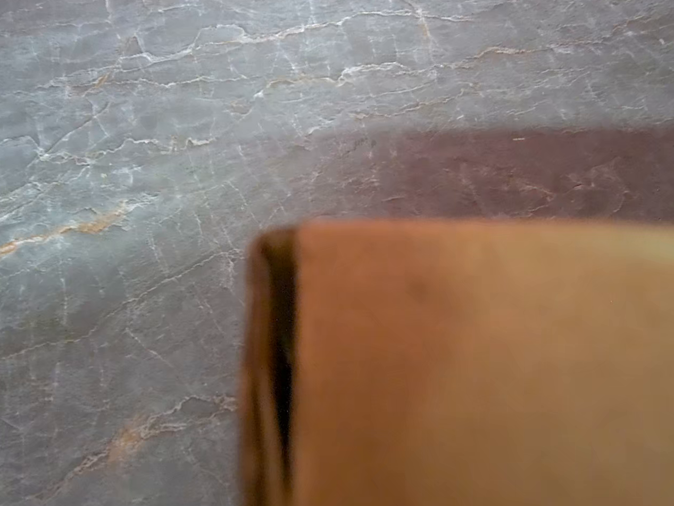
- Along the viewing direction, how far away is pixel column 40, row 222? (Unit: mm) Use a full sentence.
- The z-distance from the camera to pixel column 40, row 222 is 170 millimetres.
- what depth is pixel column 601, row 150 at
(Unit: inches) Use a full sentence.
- The distance from the camera to pixel column 601, row 150 is 8.2 inches.
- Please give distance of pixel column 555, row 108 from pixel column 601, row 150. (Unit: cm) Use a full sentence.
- Pixel column 601, row 150 lies at a distance from pixel column 555, row 108 of about 3.1 centimetres.
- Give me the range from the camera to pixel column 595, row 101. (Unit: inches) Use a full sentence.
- Pixel column 595, row 101 sits 8.6 inches from the camera.
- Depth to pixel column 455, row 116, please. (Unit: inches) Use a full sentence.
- Measured from the camera, pixel column 455, row 116 is 8.3 inches away.
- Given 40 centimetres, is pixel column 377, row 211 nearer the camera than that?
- yes
